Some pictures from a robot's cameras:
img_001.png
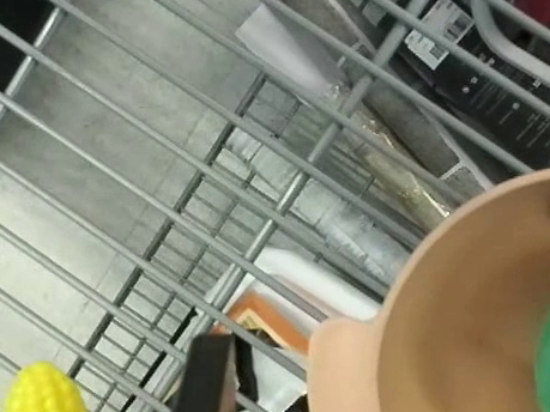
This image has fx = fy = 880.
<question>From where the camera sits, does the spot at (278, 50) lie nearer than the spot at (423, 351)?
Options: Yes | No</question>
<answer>No</answer>
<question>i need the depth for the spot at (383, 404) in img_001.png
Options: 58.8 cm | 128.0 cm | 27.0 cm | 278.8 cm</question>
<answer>27.0 cm</answer>
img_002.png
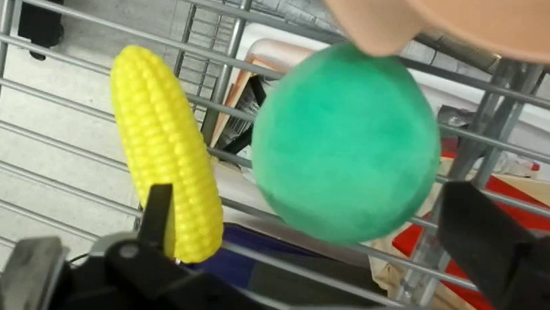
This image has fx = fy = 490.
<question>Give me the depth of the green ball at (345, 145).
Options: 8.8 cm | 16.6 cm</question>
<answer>16.6 cm</answer>
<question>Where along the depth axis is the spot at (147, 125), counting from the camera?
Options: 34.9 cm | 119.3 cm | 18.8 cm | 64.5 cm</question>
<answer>18.8 cm</answer>
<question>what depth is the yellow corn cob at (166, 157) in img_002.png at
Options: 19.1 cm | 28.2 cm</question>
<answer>19.1 cm</answer>
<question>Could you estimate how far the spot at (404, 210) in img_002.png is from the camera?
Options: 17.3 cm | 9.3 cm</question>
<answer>17.3 cm</answer>
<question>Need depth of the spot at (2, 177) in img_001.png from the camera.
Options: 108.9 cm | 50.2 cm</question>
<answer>108.9 cm</answer>
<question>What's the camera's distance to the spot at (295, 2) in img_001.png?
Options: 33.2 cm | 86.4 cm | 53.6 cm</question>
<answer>86.4 cm</answer>
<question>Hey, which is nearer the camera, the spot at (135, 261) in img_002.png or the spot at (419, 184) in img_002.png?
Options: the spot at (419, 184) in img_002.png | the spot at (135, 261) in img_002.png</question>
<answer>the spot at (135, 261) in img_002.png</answer>
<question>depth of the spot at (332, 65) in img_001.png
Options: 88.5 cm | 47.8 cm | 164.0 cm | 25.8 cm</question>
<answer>88.5 cm</answer>
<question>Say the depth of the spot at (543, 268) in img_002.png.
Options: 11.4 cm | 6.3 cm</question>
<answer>11.4 cm</answer>
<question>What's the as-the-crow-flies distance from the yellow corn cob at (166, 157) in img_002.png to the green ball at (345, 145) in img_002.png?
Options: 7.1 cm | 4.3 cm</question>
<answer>7.1 cm</answer>
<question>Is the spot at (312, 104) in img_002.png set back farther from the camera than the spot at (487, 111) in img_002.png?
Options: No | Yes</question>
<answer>No</answer>
